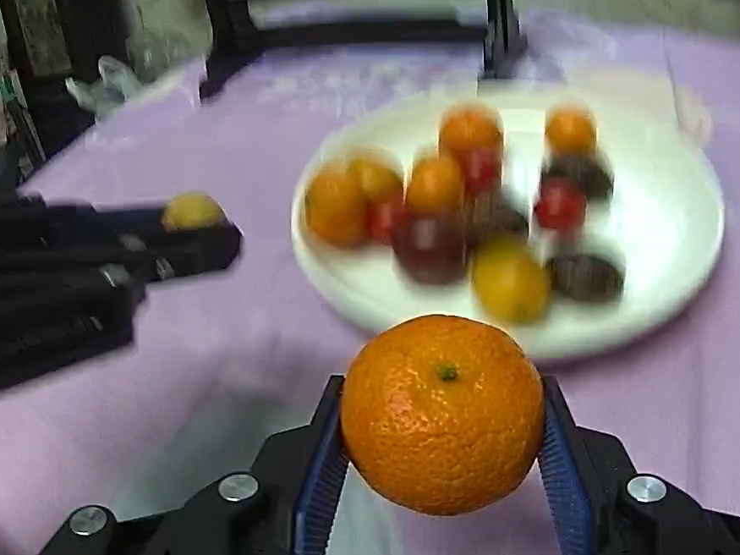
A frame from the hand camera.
(1) Is the mandarin @ (443, 400)'s width bigger than 8 centimetres? Answer yes or no.
Solution: No.
(2) Which of the mandarin @ (443, 400) and the white plate @ (664, 213) is at the front, depth-wise?
Solution: The mandarin.
(3) Give me the range from the camera to the red tomato @ (561, 210). Spell it out.
Solution: Twenty-nine centimetres.
